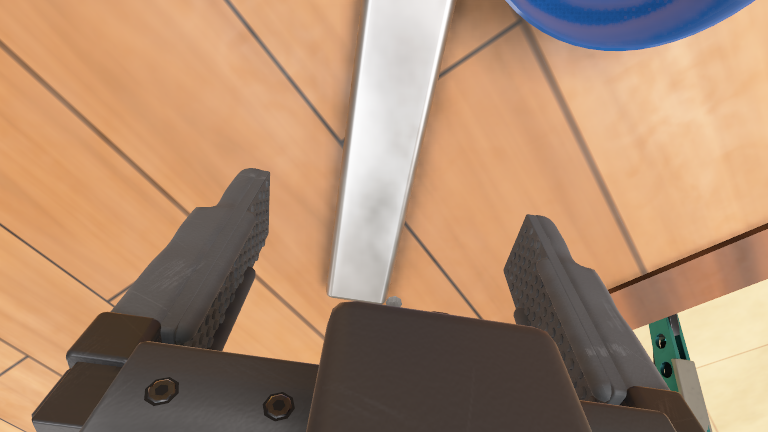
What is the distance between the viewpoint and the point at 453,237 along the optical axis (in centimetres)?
31.2

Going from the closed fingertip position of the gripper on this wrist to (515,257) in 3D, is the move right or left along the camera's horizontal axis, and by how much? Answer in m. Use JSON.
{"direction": "right", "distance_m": 0.046}

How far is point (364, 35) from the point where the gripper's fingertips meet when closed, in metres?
0.123

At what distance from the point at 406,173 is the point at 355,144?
3.8 cm

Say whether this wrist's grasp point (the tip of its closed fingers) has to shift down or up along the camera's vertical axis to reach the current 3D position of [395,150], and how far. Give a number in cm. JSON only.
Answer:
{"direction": "up", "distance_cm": 4.4}

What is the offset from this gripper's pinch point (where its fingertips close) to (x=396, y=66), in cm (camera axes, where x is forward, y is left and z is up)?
(7.5, -0.3, 8.7)

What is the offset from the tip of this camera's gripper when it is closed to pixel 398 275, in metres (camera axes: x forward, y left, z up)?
(0.176, -0.008, -0.045)

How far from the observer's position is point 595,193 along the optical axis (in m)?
0.289

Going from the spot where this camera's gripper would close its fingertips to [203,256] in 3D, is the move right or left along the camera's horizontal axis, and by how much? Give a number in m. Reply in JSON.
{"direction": "left", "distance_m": 0.049}

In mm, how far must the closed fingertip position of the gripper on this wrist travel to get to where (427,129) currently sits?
127

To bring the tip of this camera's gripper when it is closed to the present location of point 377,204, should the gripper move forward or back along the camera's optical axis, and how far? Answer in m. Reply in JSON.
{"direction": "forward", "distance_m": 0.124}

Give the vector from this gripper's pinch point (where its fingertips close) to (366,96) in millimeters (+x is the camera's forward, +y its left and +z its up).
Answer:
(85, 14, 73)

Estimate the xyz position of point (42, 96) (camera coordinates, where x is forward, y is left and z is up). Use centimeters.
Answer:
(26.5, 21.9, 7.7)

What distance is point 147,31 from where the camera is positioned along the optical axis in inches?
9.53

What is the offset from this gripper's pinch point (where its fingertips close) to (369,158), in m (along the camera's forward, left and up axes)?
(0.106, 0.013, 0.040)

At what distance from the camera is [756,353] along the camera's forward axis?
4.860ft

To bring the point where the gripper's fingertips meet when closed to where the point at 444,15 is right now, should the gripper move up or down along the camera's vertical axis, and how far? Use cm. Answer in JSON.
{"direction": "up", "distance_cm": 10.9}

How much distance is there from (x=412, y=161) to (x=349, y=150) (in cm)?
4.1

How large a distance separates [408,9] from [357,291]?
0.662 feet

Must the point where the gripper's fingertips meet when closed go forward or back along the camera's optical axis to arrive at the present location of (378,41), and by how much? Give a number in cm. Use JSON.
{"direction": "forward", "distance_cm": 6.9}
